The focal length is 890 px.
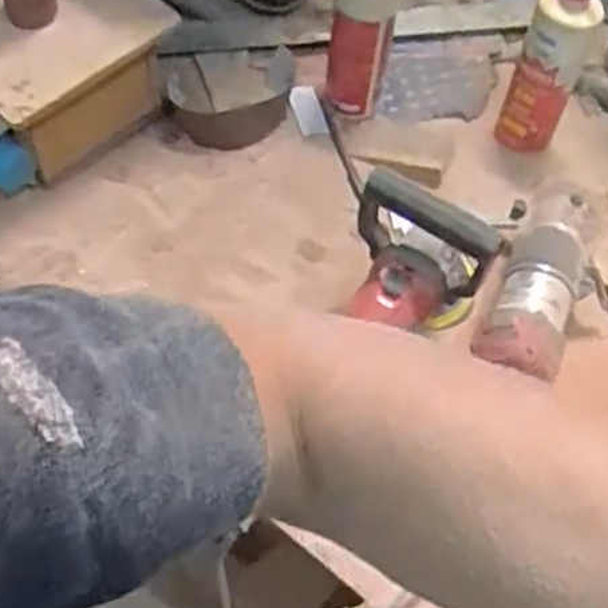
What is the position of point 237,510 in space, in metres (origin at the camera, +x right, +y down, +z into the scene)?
(-0.019, 0.060, 0.263)

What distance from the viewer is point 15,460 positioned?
21.3 centimetres

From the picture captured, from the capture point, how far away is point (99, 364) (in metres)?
0.241

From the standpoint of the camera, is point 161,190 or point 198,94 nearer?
point 161,190

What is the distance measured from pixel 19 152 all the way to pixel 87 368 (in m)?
0.665

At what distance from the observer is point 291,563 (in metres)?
1.179

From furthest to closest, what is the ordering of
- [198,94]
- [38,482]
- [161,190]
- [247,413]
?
[198,94], [161,190], [247,413], [38,482]

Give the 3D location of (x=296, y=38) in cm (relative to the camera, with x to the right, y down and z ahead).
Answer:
(-0.8, -31.0, 103.8)

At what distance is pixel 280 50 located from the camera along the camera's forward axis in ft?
3.339

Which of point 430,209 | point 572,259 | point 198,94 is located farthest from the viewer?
point 198,94

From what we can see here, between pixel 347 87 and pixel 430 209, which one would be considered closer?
pixel 430 209

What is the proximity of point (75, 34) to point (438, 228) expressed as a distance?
39.7 centimetres

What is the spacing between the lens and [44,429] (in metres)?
0.219

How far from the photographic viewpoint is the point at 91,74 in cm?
82.2

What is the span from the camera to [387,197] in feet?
2.385

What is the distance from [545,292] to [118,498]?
642 mm

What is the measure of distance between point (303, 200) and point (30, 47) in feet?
0.982

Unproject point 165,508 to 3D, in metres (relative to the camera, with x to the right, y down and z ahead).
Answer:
(-0.037, 0.054, 0.239)

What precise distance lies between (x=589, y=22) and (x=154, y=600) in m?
0.953

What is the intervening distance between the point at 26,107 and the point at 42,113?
0.017 metres

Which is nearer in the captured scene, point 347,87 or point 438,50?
point 347,87

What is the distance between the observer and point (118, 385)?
24.0 cm

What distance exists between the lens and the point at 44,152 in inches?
33.79
